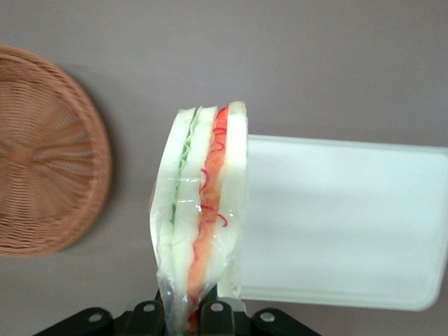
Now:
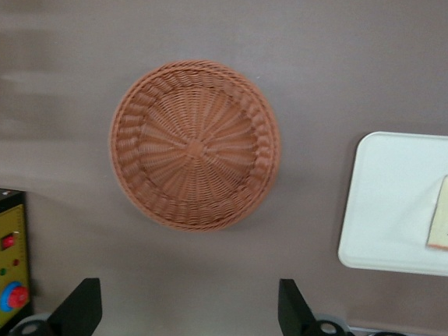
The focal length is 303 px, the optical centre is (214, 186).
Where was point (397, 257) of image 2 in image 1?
[275, 286]
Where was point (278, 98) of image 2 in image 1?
[119, 96]
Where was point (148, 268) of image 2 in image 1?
out of view
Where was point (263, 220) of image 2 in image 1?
[115, 242]
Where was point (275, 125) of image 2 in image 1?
[97, 126]
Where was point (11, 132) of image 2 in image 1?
out of view
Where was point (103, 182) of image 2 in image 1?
out of view
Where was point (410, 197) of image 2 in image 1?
[282, 214]
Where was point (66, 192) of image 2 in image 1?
out of view
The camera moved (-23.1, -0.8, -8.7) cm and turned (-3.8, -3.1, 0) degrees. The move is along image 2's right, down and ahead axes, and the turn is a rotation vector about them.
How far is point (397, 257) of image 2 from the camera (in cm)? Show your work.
In image 1: (275, 286)
Lens distortion: small
Without the rotation = (275, 286) rotated by (3.8, 3.1, 0) degrees = (291, 265)
Parallax in x = 291 - 397 = -106 px
Pixels from centre = 291 - 214 = 77 px
Depth = (focal length × move right - pixels from centre × move ahead) / parallax = (303 × (-23.1) - 77 × (-8.7)) / (-106) = (-6999.3 - (-669.9)) / (-106) = -6329.4 / (-106) = 59.7 cm
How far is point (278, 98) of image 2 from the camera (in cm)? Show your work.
In image 1: (119, 96)
Lens distortion: small
Without the rotation = (119, 96) rotated by (3.8, 3.1, 0) degrees = (135, 75)
Parallax in x = 135 - 278 = -143 px
Pixels from centre = 135 - 214 = -79 px
Depth = (focal length × move right - pixels from centre × move ahead) / parallax = (303 × (-23.1) - (-79) × (-8.7)) / (-143) = (-6999.3 - 687.3) / (-143) = -7686.6 / (-143) = 53.8 cm
